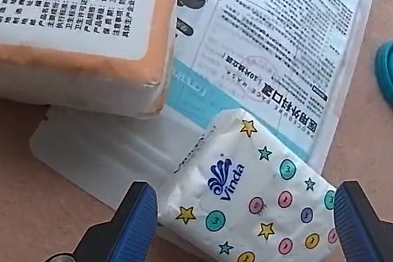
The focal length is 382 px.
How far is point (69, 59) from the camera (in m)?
0.108
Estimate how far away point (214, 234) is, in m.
0.134
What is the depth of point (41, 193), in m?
0.135
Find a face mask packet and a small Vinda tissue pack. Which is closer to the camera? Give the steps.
Face mask packet: pixel (274, 13), depth ≈ 20.1 cm
Small Vinda tissue pack: pixel (255, 221), depth ≈ 13.9 cm
Compare the depths: 13.9 < 20.1
Answer: small Vinda tissue pack
